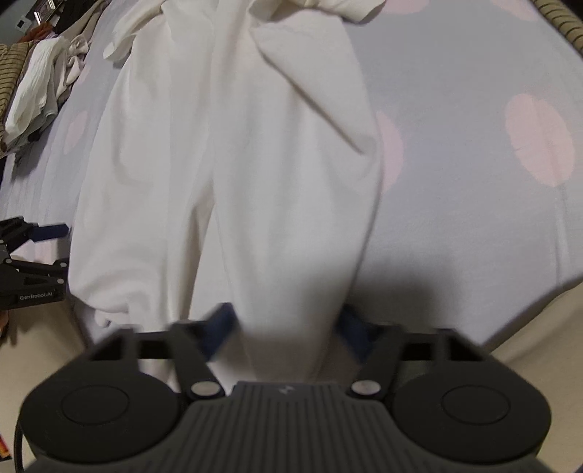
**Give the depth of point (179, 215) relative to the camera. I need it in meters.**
0.169 meters

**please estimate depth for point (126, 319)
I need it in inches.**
7.6 inches

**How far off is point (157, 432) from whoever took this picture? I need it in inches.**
1.6 inches

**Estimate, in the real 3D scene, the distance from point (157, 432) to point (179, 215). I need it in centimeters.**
14.9 centimeters

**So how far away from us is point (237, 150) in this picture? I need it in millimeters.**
137 millimeters

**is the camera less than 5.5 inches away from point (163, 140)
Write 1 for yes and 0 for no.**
0

